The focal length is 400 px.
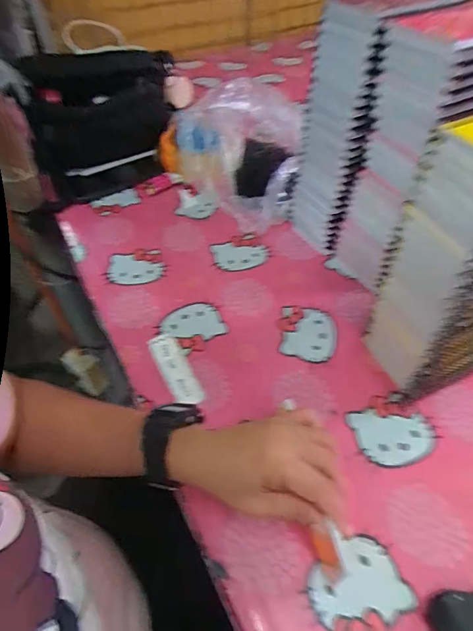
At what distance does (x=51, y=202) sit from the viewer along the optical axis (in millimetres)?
661

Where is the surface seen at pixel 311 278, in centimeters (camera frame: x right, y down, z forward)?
(10.5, -5.2, 55.7)

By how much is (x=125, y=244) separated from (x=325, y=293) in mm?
312

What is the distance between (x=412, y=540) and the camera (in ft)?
1.145

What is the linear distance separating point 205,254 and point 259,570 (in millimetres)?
407

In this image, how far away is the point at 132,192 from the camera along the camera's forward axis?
69.0 cm

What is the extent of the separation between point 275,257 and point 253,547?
374 mm

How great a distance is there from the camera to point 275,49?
3.806 ft

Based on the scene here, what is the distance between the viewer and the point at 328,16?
0.430 meters

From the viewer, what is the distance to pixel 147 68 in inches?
27.16

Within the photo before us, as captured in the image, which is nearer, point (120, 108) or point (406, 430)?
point (406, 430)

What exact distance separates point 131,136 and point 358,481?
66.2cm

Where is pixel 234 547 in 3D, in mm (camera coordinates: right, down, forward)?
(-2, 204, 351)

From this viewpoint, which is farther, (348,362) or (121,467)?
(348,362)

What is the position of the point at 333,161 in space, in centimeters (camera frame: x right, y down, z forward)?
(12.2, -19.5, 50.5)

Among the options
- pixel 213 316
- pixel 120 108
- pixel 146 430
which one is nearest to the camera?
pixel 146 430

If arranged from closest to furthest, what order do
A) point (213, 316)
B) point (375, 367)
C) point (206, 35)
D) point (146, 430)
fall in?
point (146, 430), point (375, 367), point (213, 316), point (206, 35)

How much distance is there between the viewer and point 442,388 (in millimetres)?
443

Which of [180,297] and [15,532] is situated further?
[180,297]

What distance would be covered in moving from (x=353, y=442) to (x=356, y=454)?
0.45 inches

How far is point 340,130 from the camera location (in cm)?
48.4

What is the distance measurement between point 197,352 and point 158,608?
0.292m

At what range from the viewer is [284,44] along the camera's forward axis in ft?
3.871
